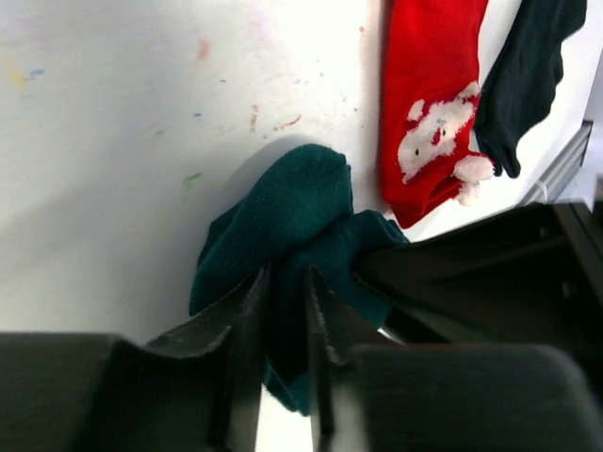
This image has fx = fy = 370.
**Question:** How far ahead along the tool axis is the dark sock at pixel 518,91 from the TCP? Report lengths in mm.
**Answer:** Depth-wise, along the approach, the dark sock at pixel 518,91 lies in front of the fingers by 169 mm.

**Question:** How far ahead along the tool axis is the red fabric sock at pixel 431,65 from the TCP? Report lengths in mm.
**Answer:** Depth-wise, along the approach, the red fabric sock at pixel 431,65 lies in front of the fingers by 87 mm.

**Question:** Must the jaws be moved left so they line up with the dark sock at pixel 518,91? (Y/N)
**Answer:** N

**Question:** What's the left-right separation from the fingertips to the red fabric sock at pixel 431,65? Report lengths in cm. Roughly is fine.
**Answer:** The off-center distance of the red fabric sock at pixel 431,65 from the gripper centerline is 7 cm right.

